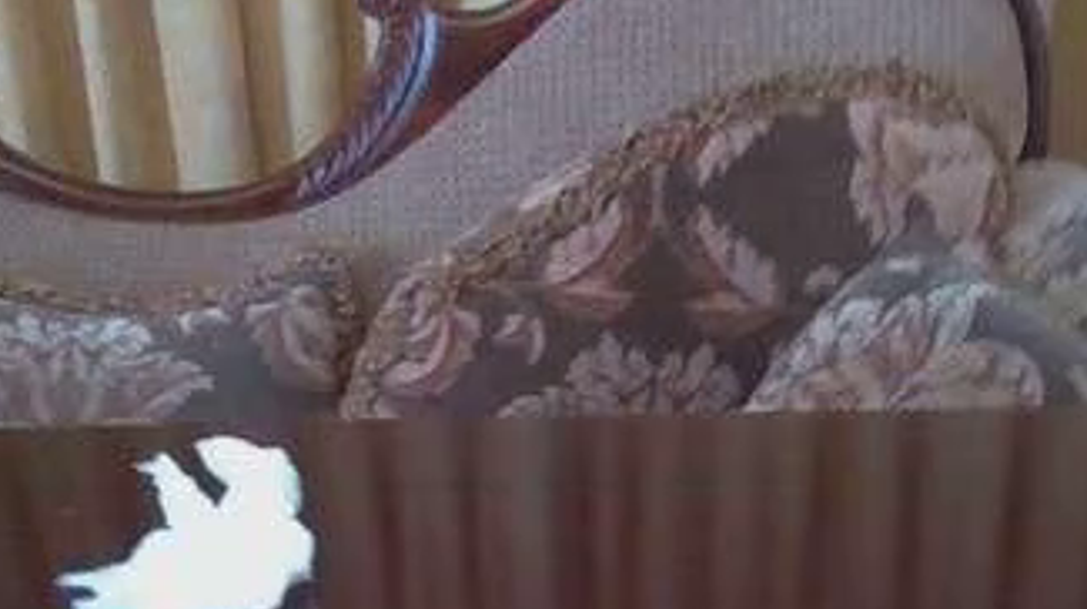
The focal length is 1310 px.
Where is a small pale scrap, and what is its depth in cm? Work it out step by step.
Location: (205, 573)
Opposite edges: (61, 588), (299, 508)
Span in the image = √((299 − 61)² + (588 − 508)²) = 251 px
Physical span ≈ 7.2 cm
Depth = focal length × physical span ÷ span in the image = 1310 × 7.2 ÷ 251 = 37.6 cm
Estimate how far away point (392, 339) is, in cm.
144.7
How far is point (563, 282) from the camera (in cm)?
141.6
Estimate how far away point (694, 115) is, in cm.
138.7
